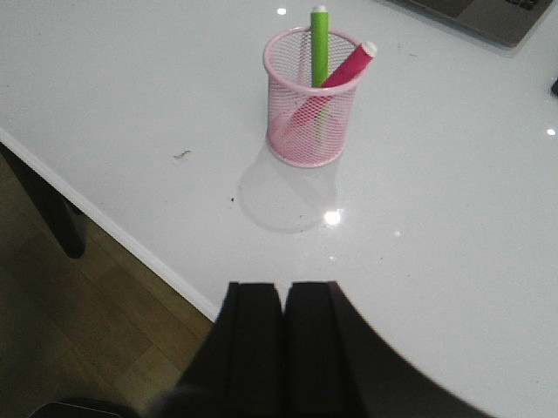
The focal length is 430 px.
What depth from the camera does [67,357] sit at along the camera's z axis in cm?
108.2

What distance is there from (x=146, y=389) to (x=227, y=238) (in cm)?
83.5

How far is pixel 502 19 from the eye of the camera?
1.848 feet

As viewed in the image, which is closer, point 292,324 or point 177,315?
point 292,324

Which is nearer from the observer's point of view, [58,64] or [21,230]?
[58,64]

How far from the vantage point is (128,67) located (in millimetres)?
505

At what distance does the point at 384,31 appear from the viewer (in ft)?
1.832

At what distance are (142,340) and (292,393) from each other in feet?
3.734

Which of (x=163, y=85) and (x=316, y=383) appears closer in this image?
(x=316, y=383)

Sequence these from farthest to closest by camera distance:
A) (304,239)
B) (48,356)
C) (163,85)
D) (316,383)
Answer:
(48,356) > (163,85) > (304,239) > (316,383)

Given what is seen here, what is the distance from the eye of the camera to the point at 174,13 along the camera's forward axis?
0.570 m

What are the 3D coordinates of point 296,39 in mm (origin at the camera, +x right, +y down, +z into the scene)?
(19, -145, 391)

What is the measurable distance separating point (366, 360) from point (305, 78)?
0.376 m

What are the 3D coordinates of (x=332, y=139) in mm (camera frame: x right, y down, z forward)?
(53, -55, 401)

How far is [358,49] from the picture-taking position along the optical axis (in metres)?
0.345

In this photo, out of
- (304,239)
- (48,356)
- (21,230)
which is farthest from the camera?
(21,230)

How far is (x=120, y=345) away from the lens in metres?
1.101

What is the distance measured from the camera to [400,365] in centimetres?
7.9

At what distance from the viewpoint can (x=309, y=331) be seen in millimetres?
93

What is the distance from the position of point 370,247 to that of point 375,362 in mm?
301

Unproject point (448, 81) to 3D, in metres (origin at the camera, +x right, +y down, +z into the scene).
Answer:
(0.201, -0.137, 0.505)

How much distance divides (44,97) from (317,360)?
488 millimetres

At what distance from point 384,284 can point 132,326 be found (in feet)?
3.094
